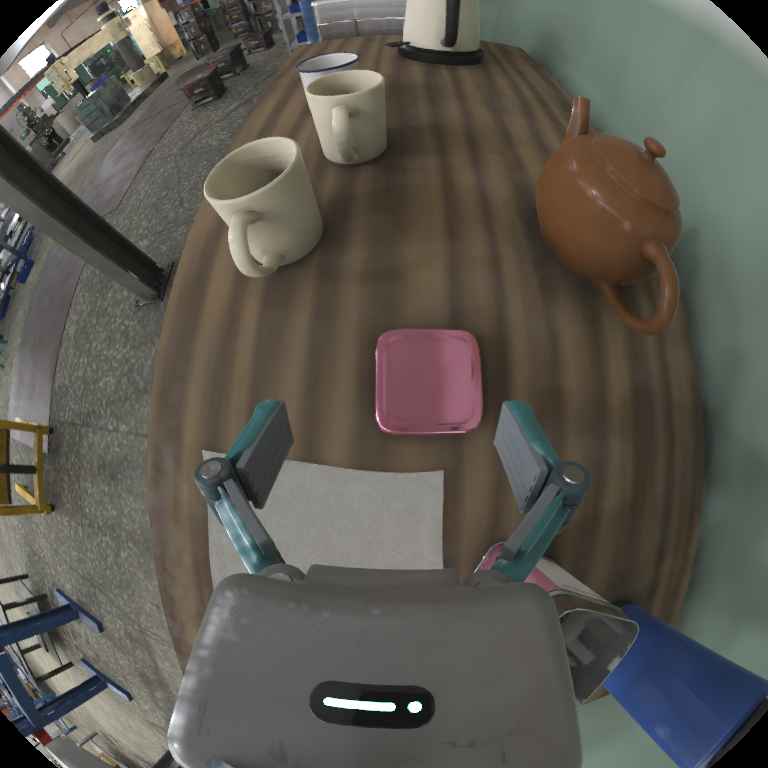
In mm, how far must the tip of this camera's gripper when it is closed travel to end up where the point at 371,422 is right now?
92

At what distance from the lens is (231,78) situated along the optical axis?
186.3 cm

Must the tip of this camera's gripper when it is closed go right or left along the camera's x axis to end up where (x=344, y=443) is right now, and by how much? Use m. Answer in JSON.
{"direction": "left", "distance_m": 0.034}

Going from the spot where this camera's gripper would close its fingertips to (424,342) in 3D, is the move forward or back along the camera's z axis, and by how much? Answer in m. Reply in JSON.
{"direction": "forward", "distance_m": 0.082}

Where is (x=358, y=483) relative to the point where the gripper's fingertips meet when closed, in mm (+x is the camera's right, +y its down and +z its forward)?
(-23, 56, 81)

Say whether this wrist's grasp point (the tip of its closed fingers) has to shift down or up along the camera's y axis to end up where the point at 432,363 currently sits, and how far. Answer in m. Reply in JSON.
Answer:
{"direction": "up", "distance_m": 0.032}

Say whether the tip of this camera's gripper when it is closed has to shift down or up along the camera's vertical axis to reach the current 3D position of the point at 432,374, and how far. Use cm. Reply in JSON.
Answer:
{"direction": "up", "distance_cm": 2.4}

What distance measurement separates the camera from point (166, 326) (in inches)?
10.04

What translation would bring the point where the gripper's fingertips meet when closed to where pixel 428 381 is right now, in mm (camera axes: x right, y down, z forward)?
(27, -19, 76)

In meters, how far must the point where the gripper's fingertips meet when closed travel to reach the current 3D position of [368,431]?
0.09

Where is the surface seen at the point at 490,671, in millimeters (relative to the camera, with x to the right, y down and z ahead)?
(17, 46, 31)

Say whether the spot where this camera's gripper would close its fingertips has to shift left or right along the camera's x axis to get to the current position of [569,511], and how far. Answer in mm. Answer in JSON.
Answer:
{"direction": "right", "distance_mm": 58}

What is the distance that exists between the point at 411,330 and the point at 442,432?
7.7 centimetres

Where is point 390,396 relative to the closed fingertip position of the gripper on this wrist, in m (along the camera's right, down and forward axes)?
(0.000, -0.009, 0.076)

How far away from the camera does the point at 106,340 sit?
1.24 metres

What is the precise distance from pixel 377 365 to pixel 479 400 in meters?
0.08

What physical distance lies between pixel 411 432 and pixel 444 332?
0.08m

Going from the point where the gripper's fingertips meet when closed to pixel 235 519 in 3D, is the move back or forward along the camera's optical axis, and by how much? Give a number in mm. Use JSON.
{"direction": "back", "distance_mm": 60}

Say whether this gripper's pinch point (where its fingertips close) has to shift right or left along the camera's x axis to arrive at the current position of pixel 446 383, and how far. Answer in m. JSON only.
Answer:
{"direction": "right", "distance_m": 0.040}

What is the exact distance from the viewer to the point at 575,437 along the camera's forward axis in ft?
0.70
